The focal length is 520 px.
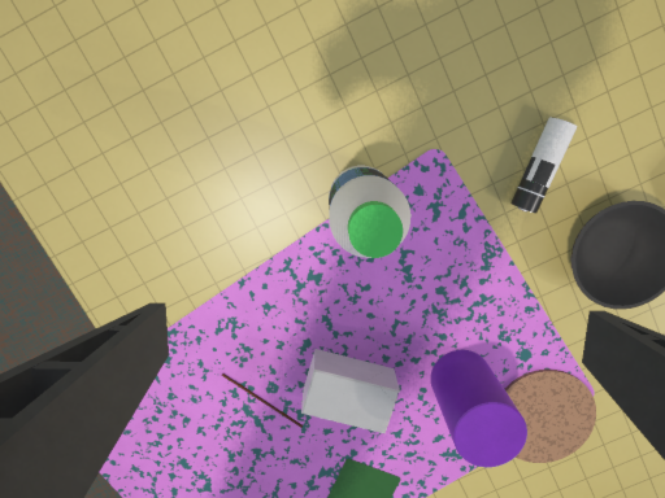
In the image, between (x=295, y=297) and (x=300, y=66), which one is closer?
(x=300, y=66)

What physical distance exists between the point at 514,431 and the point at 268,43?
0.330m

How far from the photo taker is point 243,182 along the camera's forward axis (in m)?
0.411

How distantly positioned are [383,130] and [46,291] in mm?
1191

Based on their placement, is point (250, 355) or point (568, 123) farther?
point (250, 355)

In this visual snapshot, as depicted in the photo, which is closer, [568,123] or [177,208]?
[568,123]

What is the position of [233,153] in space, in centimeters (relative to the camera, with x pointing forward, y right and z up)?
(40.5, -7.7, 7.4)

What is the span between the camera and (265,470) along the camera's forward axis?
47.1 cm

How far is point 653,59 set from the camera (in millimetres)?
392

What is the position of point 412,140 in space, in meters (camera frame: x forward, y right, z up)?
(0.404, 0.062, 0.084)

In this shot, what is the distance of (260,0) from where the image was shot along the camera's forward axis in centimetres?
38.0

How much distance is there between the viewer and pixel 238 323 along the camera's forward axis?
0.438 meters

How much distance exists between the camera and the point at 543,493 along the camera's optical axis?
1.579 feet

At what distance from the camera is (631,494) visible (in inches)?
18.99

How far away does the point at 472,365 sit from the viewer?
41.6cm

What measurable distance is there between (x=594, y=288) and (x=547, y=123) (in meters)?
0.137

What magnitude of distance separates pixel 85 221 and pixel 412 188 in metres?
0.261
